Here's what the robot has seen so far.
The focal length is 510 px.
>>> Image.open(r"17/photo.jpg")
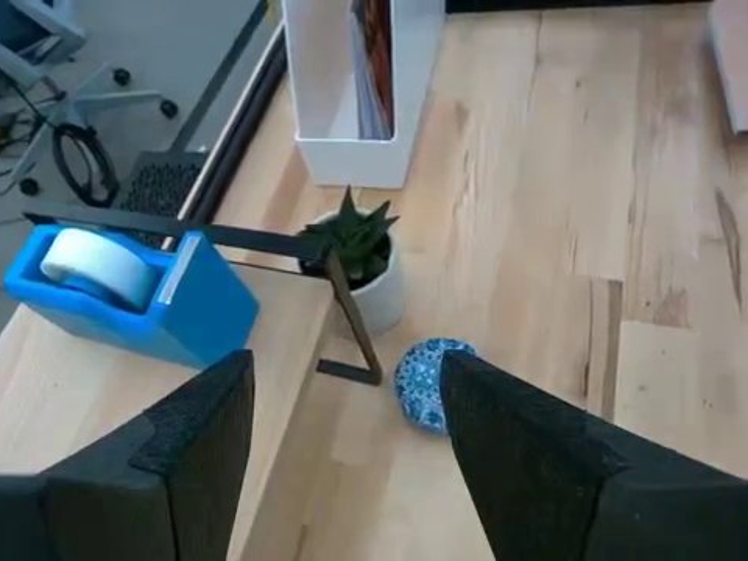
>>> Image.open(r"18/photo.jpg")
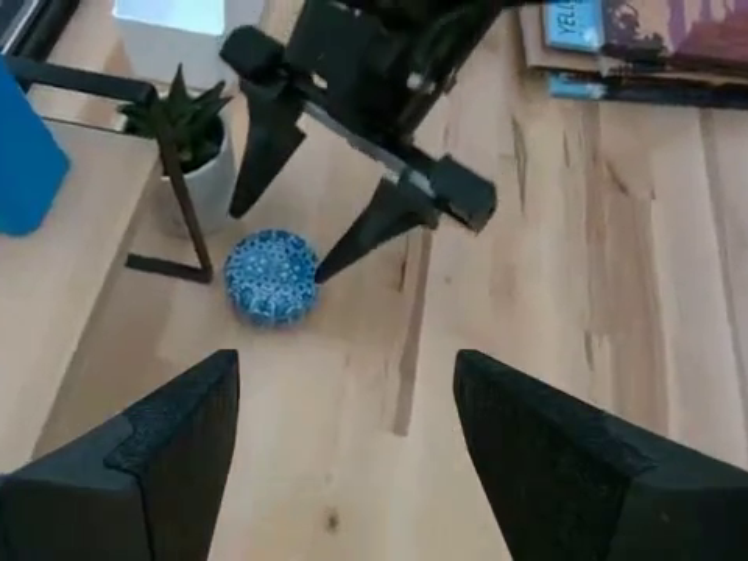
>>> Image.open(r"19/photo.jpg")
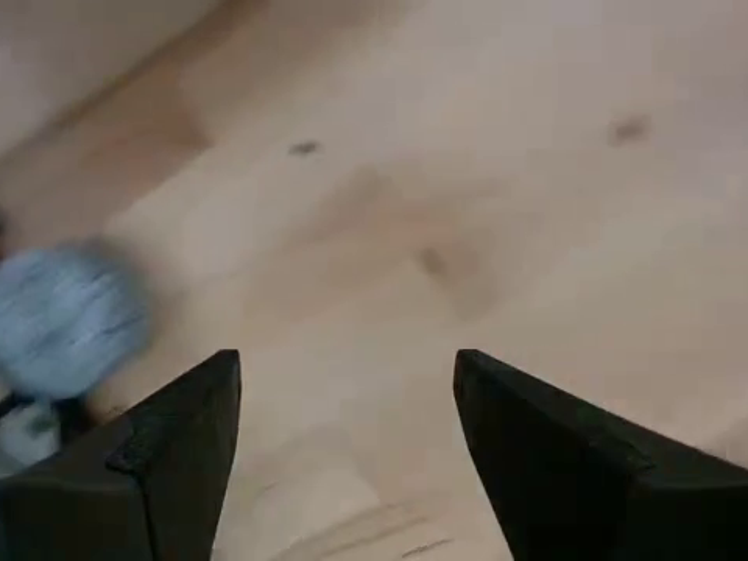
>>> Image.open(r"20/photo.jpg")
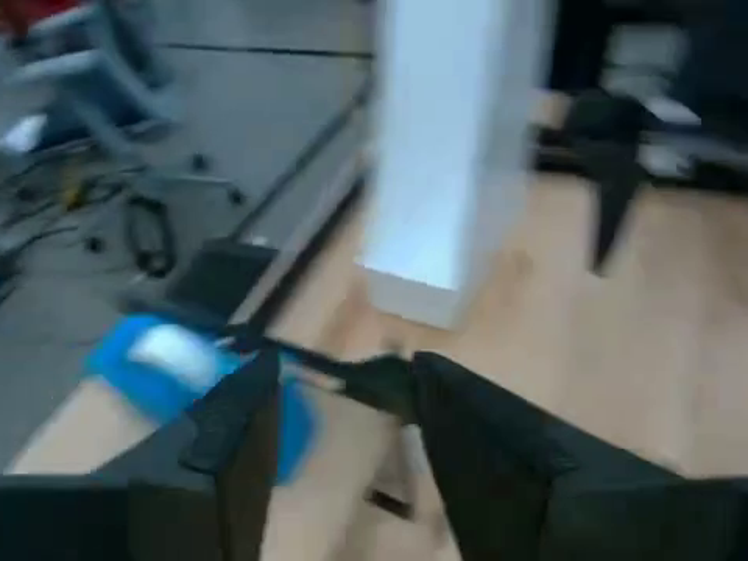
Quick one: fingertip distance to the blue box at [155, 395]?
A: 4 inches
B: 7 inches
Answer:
B
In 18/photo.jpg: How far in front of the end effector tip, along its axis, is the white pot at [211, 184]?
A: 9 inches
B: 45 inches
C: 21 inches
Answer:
A
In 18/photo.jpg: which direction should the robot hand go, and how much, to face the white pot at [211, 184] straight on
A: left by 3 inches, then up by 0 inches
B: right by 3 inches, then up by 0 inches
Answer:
A
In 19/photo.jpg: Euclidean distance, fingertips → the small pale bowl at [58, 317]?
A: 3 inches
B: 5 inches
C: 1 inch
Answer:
B
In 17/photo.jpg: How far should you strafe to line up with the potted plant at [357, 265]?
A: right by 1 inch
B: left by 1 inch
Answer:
A
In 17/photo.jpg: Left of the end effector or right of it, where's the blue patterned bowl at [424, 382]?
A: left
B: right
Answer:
B
